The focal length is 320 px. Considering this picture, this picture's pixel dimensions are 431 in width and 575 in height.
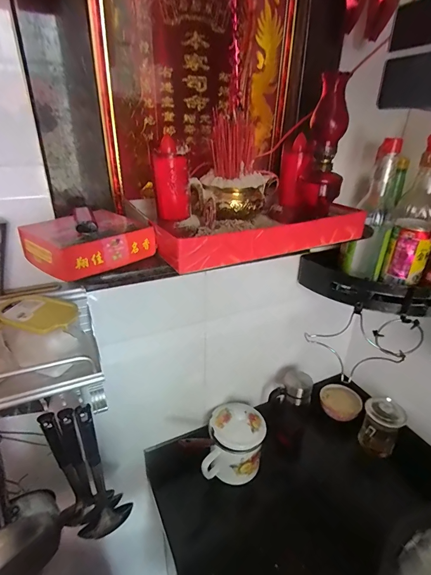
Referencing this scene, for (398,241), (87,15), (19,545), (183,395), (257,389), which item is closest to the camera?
(87,15)

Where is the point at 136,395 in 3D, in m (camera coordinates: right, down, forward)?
(-0.164, 0.225, 0.668)

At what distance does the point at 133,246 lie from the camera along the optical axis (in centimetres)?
36.9

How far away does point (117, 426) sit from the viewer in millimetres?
672

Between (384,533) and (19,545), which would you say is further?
(384,533)

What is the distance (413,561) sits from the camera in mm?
497

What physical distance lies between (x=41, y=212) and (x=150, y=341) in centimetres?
30.0

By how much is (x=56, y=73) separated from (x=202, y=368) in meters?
0.568

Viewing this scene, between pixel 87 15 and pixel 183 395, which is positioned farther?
pixel 183 395

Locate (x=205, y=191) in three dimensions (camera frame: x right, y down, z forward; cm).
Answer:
(-1.5, -13.9, 46.9)

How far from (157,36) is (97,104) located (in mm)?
137

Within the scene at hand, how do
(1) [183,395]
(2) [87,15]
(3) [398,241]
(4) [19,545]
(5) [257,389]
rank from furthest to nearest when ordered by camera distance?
(5) [257,389] → (1) [183,395] → (3) [398,241] → (4) [19,545] → (2) [87,15]

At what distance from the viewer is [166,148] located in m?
0.407

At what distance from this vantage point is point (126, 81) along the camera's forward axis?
0.452 m

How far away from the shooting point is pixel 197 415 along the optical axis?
754 millimetres

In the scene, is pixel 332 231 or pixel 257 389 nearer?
pixel 332 231

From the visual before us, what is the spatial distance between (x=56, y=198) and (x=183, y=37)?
30.2 centimetres

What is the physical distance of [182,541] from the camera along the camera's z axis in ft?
2.523

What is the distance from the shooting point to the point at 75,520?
1.811 feet

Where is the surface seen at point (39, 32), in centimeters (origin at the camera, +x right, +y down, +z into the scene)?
(-20.2, -29.2, 36.9)

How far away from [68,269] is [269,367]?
589 millimetres

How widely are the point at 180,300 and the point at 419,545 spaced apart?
0.559 meters

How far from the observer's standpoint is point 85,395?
0.458 m
